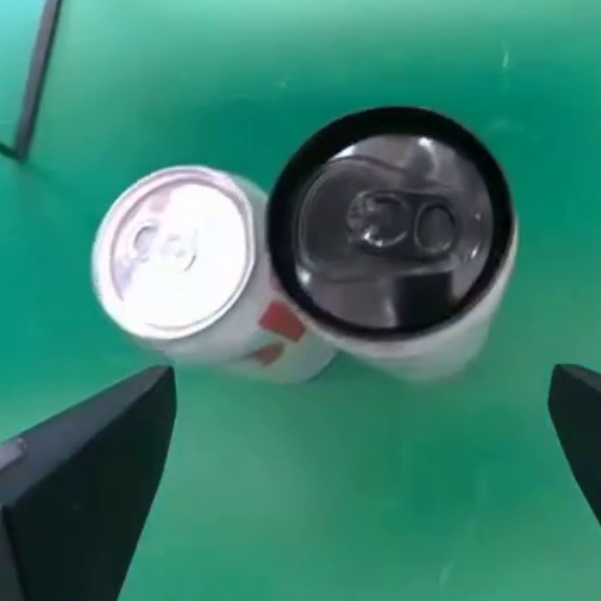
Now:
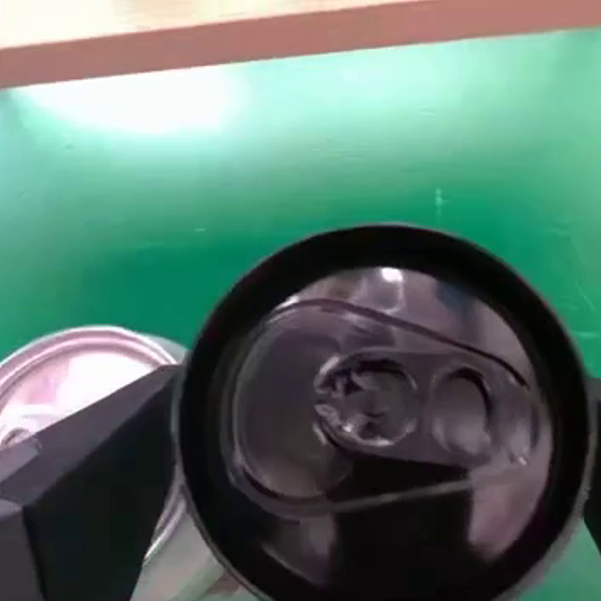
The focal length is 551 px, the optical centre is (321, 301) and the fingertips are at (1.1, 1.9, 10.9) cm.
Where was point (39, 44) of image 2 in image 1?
out of view
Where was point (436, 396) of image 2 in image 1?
[420, 219]
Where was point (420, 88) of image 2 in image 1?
out of view
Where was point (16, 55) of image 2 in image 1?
out of view
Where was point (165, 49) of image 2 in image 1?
out of view
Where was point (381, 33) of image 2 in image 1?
out of view
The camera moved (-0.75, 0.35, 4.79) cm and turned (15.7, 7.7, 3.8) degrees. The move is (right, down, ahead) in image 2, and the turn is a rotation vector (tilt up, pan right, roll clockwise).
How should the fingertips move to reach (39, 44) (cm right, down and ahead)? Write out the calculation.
In image 1: out of view, so can't triangulate
Depth by eye ~ 12.7 cm
Right of the camera = (x - centre x) * depth / focal length = (39 - 321) * 12.7 / 551 = -6.5 cm
Down from the camera = (y - centre y) * depth / focal length = (44 - 301) * 12.7 / 551 = -5.9 cm
From the fingertips = (right, down, depth) - fingertips = (-6.5, -5.9, 12.7) - (1.1, 1.9, 10.9) = (-7.6, -7.8, 1.8) cm
Between the fingers? no
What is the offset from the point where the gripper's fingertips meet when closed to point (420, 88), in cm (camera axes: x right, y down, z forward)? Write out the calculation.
In image 1: out of view, so can't triangulate
Depth by eye ~ 29.9 cm
Right of the camera = (x - centre x) * depth / focal length = (420 - 321) * 29.9 / 551 = 5.4 cm
Down from the camera = (y - centre y) * depth / focal length = (88 - 301) * 29.9 / 551 = -11.6 cm
From the fingertips = (right, down, depth) - fingertips = (5.4, -11.6, 29.9) - (1.1, 1.9, 10.9) = (4.3, -13.5, 19.0) cm
Between the fingers? no
